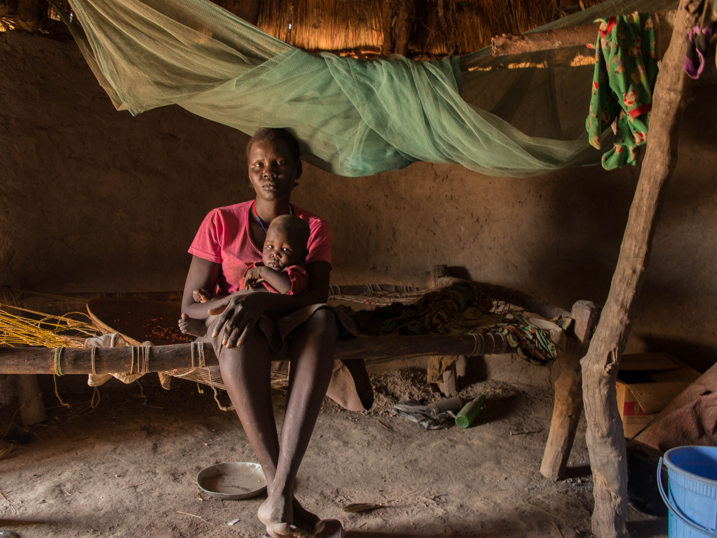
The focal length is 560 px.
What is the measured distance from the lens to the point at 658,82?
1782 mm

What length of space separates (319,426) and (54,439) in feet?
4.44

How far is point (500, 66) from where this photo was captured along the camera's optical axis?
8.14ft

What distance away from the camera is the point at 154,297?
3183 mm

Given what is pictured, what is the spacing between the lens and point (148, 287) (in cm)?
349

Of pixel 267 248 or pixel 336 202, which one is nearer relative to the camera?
pixel 267 248

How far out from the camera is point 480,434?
298 cm

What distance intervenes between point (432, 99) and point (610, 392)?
1331mm

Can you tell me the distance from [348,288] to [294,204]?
65 centimetres

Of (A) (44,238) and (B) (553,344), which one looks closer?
(B) (553,344)

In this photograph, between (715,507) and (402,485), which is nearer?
(715,507)

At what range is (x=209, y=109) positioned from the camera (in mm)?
2493

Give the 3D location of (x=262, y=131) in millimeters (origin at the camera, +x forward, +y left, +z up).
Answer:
(2330, 401, 575)

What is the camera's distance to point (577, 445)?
2.86 m

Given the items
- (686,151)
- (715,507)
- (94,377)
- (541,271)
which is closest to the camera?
(715,507)

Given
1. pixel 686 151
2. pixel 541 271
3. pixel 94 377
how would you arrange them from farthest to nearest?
1. pixel 541 271
2. pixel 686 151
3. pixel 94 377

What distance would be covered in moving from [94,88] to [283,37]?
3.98 feet

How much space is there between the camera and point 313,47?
3.71 meters

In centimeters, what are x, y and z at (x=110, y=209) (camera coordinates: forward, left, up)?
(331, 147, 35)

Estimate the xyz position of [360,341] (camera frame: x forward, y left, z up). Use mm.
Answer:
(2231, -8, -292)

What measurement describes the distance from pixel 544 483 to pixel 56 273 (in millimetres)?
2803

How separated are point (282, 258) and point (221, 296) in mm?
368

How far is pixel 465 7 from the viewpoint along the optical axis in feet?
12.1
